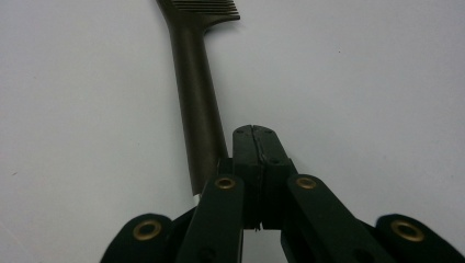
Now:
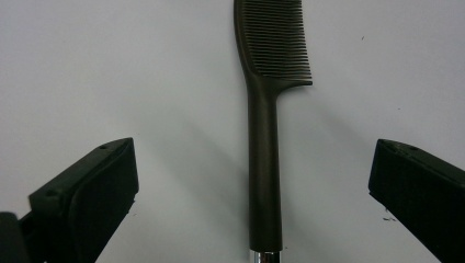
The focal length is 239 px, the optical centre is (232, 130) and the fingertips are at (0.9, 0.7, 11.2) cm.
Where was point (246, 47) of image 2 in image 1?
out of view
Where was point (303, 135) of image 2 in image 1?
[235, 73]
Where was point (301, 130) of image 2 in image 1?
[233, 69]
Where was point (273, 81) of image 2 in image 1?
[196, 16]
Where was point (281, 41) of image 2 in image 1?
out of view
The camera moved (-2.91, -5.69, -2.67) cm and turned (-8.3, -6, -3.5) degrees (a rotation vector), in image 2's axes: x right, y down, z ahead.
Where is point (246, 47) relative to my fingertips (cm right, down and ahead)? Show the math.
In image 1: out of view, so can't triangulate
Estimated depth ≈ 16.4 cm
Right of the camera = (x - centre x) * depth / focal length = (246 - 232) * 16.4 / 239 = 1.0 cm
Down from the camera = (y - centre y) * depth / focal length = (47 - 130) * 16.4 / 239 = -5.7 cm
From the fingertips = (right, down, depth) - fingertips = (1.0, -5.7, 16.4) - (0.9, 0.7, 11.2) = (0.1, -6.4, 5.2) cm
Is that point where the fingertips would close? no
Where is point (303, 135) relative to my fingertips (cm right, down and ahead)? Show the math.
In image 1: (235, 73)
Lens distortion: small
Without the rotation = (235, 73) rotated by (8.3, 6, 3.5) degrees = (266, 35)
Disparity in y = 35 - 135 = -100 px
Pixels from centre = 35 - 130 = -95 px
Depth = (focal length * move down - pixels from centre * move ahead) / disparity = (239 * (-5.69) - (-95) * (-2.67)) / (-100) = (-1359.91 - 253.65) / (-100) = -1613.56 / (-100) = 16.1 cm
Right of the camera = (x - centre x) * depth / focal length = (303 - 232) * 16.1 / 239 = 4.8 cm
Down from the camera = (y - centre y) * depth / focal length = (135 - 130) * 16.1 / 239 = 0.3 cm
From the fingertips = (right, down, depth) - fingertips = (4.8, 0.3, 16.1) - (0.9, 0.7, 11.2) = (3.9, -0.4, 4.9) cm
Is that point where the fingertips would close? no
